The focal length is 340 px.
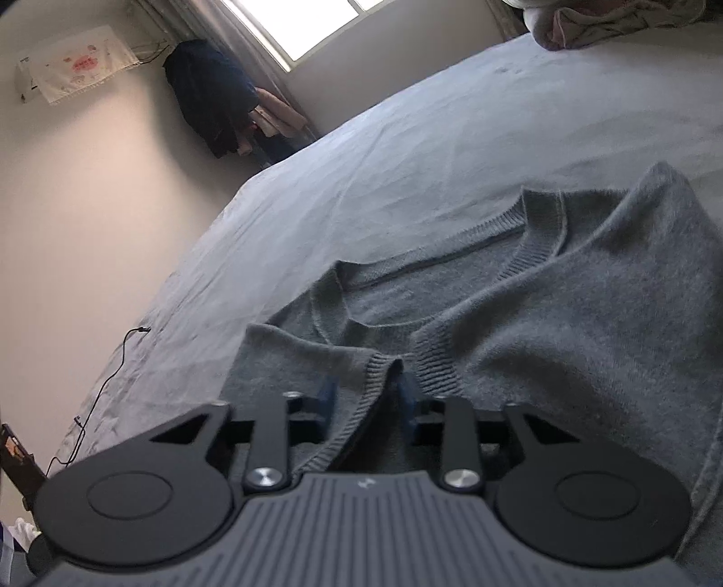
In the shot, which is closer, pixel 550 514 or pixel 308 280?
pixel 550 514

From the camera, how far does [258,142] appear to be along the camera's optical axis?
2063 millimetres

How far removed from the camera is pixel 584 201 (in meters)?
0.159

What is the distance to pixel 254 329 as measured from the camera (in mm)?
269

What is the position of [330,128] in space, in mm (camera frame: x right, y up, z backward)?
(-233, 1185, -2090)

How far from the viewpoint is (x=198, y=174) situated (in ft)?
6.170

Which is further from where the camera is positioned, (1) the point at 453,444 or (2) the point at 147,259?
(2) the point at 147,259

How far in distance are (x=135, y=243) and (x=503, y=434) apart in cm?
193.0

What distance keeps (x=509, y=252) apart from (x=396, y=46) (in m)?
2.078

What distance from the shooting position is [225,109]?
5.711 feet

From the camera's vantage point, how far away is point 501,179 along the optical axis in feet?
0.796

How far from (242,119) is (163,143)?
53.8 cm

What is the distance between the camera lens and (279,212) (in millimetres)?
653

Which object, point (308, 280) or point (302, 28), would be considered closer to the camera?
point (308, 280)

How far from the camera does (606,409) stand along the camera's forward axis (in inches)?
3.41

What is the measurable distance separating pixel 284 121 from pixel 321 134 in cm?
27.9

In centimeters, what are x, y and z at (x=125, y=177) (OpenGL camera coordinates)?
(-136.8, 70.2, -146.4)
